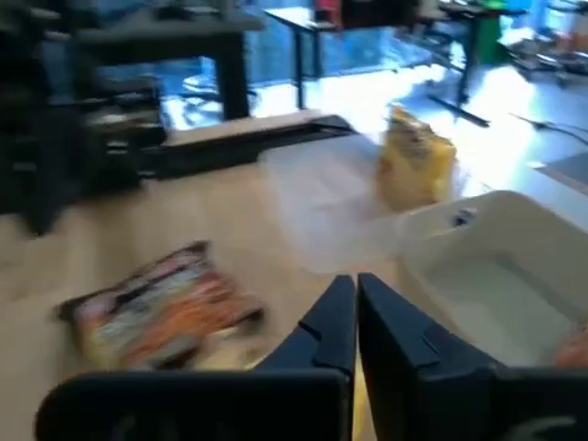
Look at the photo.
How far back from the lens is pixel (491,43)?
3991 millimeters.

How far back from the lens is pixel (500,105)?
3293 millimeters.

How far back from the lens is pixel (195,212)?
502 millimeters.

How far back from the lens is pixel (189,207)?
511 millimeters.

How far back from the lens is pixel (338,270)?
399 millimeters.

